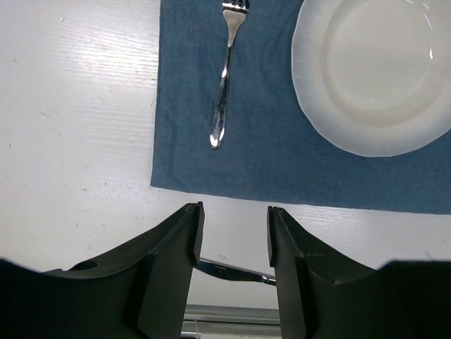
1. What is the fingertip distance to the plate at (391, 65)?
Approximately 27.6 centimeters.
2. what sideways move puts the gripper in line with the silver fork at (231, 9)?
Roughly 1.0 centimeters to the left.
3. How far is the knife at (222, 271) from the end of the gripper fingers?
Estimated at 28.2 centimeters.
4. Looking down the gripper's axis, how far ahead of the tips is the silver fork at (231, 9)?
Close to 23.6 centimeters.
